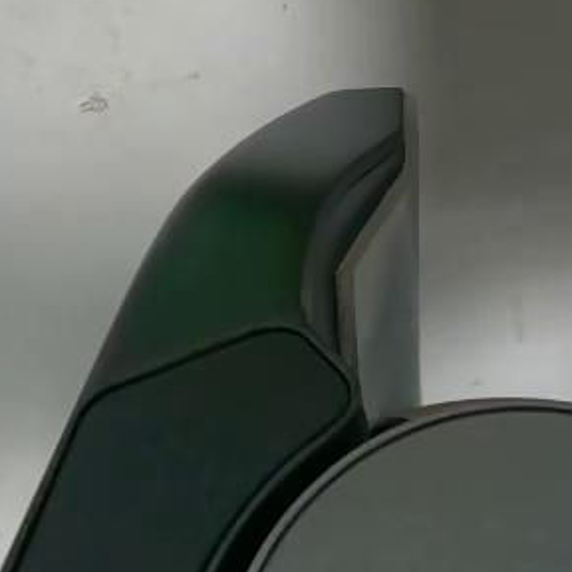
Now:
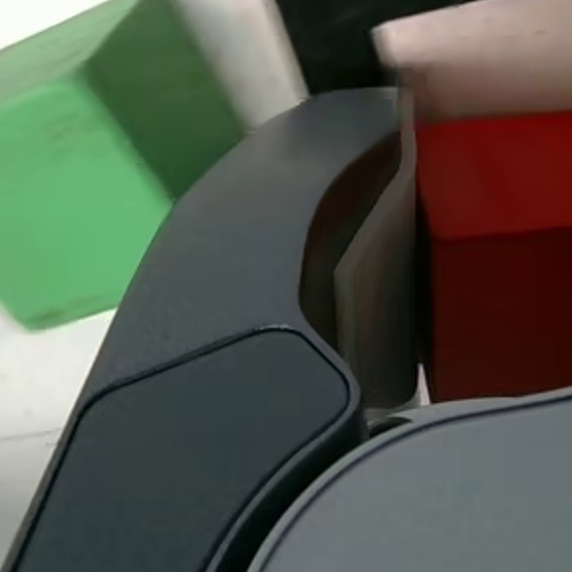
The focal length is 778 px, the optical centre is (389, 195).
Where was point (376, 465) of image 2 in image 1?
moved
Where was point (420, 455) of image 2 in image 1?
moved
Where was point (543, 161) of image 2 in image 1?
out of view
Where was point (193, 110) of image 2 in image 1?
out of view
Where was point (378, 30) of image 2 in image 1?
out of view
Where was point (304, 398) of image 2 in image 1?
on the gripper
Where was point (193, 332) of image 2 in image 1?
on the gripper
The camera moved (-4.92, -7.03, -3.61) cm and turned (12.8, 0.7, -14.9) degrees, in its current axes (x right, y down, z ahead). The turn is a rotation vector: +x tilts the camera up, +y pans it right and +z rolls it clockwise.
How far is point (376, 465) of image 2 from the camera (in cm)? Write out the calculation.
In image 1: it moved, so can't triangulate
Estimated depth ≈ 6.1 cm
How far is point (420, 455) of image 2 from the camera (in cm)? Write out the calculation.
In image 1: it moved, so can't triangulate
Estimated depth ≈ 6.2 cm
